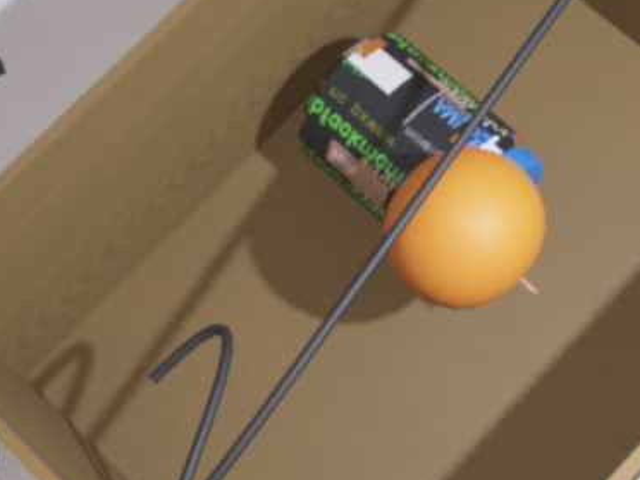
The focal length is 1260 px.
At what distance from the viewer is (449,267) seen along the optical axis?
1.873ft

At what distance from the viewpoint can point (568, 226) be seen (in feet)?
2.343

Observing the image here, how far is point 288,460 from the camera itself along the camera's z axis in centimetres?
69.7

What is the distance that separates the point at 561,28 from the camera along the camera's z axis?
0.753m

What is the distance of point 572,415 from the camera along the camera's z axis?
68.0 cm

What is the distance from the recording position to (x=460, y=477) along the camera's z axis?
679 mm

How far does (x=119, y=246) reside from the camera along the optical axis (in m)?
0.711
